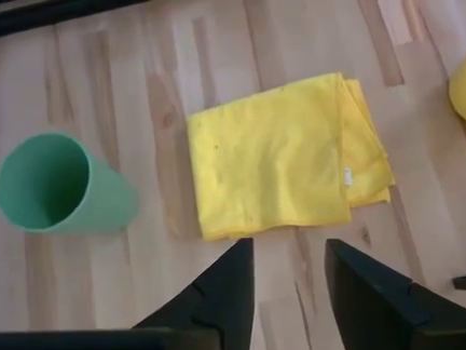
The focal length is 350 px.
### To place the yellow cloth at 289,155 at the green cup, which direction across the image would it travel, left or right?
left

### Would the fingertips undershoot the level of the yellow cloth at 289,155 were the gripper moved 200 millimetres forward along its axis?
yes

